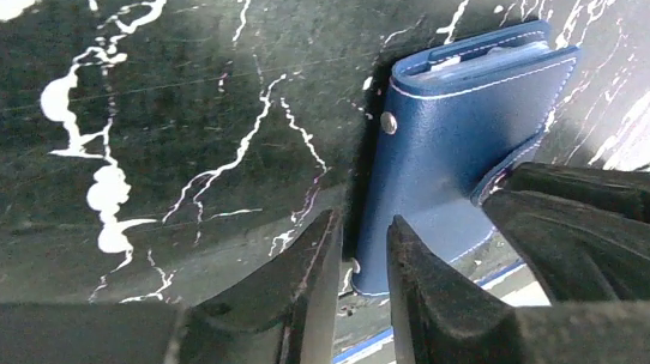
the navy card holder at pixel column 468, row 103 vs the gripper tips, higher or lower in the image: Higher.
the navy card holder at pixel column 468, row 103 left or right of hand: Right.
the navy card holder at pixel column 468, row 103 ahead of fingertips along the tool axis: 2.1 cm.
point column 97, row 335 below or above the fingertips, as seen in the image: Below.
